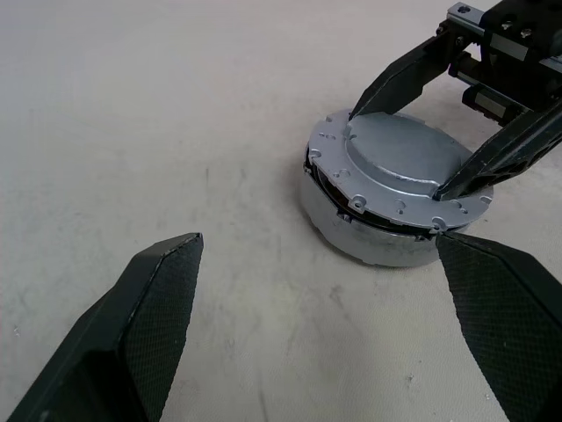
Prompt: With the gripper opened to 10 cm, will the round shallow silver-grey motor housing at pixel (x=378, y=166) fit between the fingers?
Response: yes

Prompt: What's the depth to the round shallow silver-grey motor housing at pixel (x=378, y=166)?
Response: 15.4 cm

